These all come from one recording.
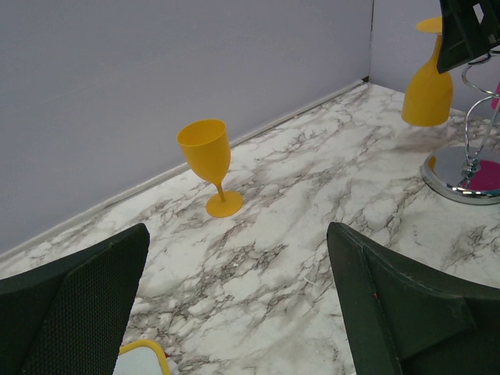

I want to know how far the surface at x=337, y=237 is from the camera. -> 13.5 centimetres
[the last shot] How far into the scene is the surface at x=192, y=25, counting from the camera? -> 60.7 centimetres
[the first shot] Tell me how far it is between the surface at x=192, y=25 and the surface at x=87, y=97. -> 25.0 centimetres
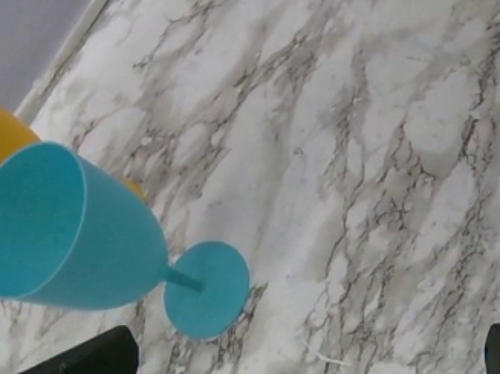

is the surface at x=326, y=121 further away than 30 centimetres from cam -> yes
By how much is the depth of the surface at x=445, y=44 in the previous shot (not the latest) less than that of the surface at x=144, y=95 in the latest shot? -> 19.9 centimetres
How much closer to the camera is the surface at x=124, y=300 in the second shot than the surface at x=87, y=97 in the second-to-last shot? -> 22.0 centimetres
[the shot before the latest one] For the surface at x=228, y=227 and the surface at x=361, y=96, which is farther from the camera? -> the surface at x=361, y=96
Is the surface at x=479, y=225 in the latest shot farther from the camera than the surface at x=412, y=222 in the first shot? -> no
